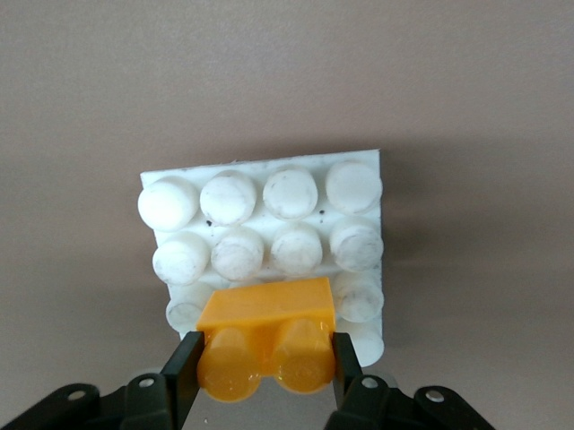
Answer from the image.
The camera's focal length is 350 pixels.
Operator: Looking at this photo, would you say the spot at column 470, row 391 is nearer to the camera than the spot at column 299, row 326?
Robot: No
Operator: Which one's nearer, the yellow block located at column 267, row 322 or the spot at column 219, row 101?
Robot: The yellow block located at column 267, row 322
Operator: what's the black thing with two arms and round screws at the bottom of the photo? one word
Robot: gripper
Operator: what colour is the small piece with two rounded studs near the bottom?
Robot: it's a yellowish orange.
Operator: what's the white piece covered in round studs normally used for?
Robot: it's used for building things by snapping toy bricks together.
